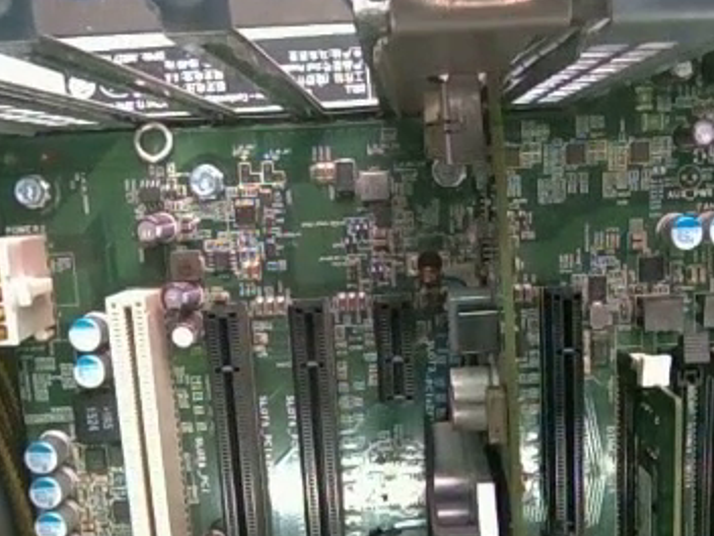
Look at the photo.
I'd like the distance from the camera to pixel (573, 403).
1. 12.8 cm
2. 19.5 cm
2. 19.5 cm
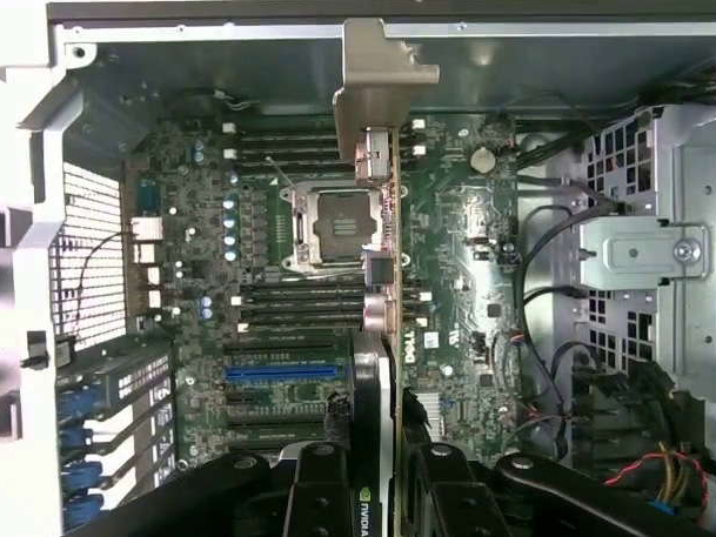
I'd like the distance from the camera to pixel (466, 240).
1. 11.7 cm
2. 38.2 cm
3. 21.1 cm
2. 38.2 cm
